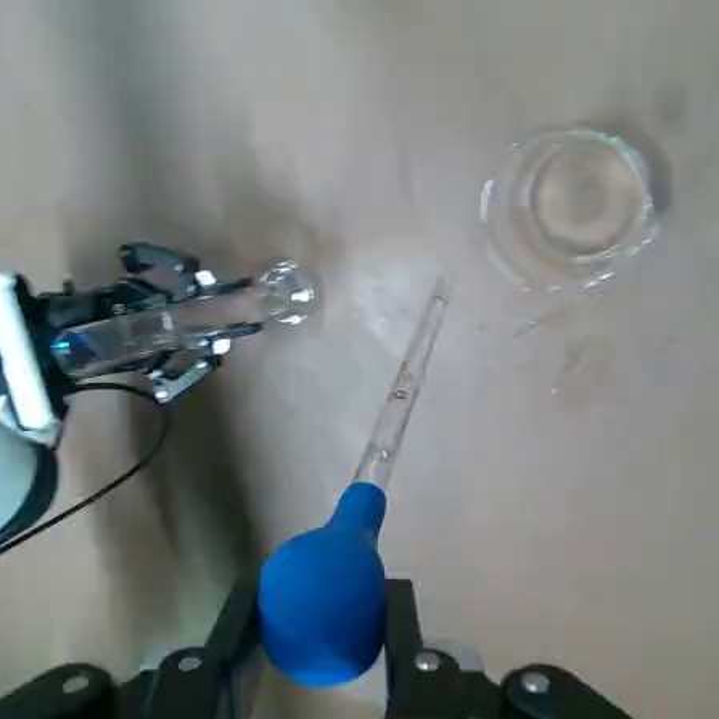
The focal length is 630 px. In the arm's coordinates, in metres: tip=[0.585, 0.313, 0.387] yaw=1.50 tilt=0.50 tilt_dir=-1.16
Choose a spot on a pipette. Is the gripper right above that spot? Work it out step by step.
Pipette: pixel (328, 597)
Going straight down, the gripper lands at: (326, 606)
Offset right in the image ~ 0.010 m
Offset up in the image ~ 0.017 m
Image right, in the arm's axes = (cos(yaw), sin(yaw)) = (cos(1.50), sin(1.50)) = (0.071, 0.997)
Image up, in the arm's axes = (-sin(yaw), cos(yaw)) = (-0.997, 0.071)
Move = offset right * image right + offset up * image up = 0.010 * (0.071, 0.997) + 0.017 * (-0.997, 0.071) = (-0.016, 0.011) m
Target = tip + move = (0.585, 0.313) + (-0.016, 0.011) = (0.569, 0.324) m
Distance to move = sqrt((-0.016)**2 + 0.011**2) = 0.019 m
Lined up (within 0.02 m)? 0.019 < 0.02, so yes
